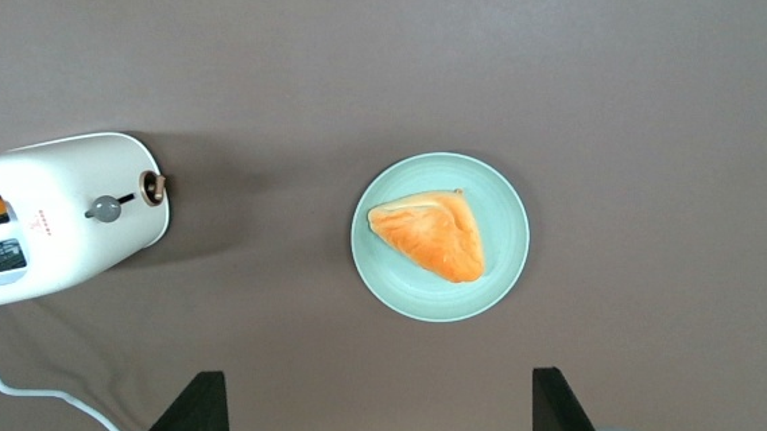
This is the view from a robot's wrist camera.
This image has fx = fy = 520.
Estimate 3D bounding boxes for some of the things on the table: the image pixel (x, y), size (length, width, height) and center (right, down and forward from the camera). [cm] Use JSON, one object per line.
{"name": "teal plate", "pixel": [406, 288], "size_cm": [19.6, 19.3, 1.8], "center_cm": [6.5, 2.6, 59.6]}

